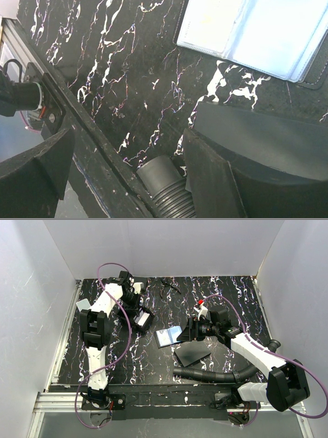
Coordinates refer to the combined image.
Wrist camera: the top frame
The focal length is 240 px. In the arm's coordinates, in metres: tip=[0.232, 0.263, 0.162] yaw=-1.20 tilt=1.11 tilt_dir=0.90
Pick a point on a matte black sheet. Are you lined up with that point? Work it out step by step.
Matte black sheet: at (284, 132)
Spot straight below the gripper: (217, 122)
Gap right in the image ~ 0.058 m
Gap up in the image ~ -0.005 m
Image right, in the arm's axes = (cos(yaw), sin(yaw)) = (cos(-1.20), sin(-1.20)) = (0.362, -0.932)
Image up, in the arm's axes = (-sin(yaw), cos(yaw)) = (0.932, 0.362)
Move = gap right * image right + gap up * image up = 0.058 * (0.362, -0.932) + (-0.005) * (0.932, 0.362) = (0.016, -0.056) m
New position = tip + move = (0.232, 0.263) + (0.016, -0.056) = (0.248, 0.207) m
Length of the move = sqrt(0.016**2 + (-0.056)**2) = 0.058 m
Lined up (within 0.02 m)? 0.058 >= 0.02, so no
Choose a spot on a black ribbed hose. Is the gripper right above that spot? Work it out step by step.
Black ribbed hose: at (171, 194)
Spot straight below the gripper: (217, 122)
Gap right in the image ~ -0.051 m
Gap up in the image ~ -0.081 m
Image right, in the arm's axes = (cos(yaw), sin(yaw)) = (cos(-1.20), sin(-1.20)) = (0.362, -0.932)
Image up, in the arm's axes = (-sin(yaw), cos(yaw)) = (0.932, 0.362)
Move = gap right * image right + gap up * image up = -0.051 * (0.362, -0.932) + (-0.081) * (0.932, 0.362) = (-0.094, 0.018) m
New position = tip + move = (0.232, 0.263) + (-0.094, 0.018) = (0.138, 0.281) m
Length of the move = sqrt((-0.094)**2 + 0.018**2) = 0.096 m
Lined up (within 0.02 m)? 0.096 >= 0.02, so no
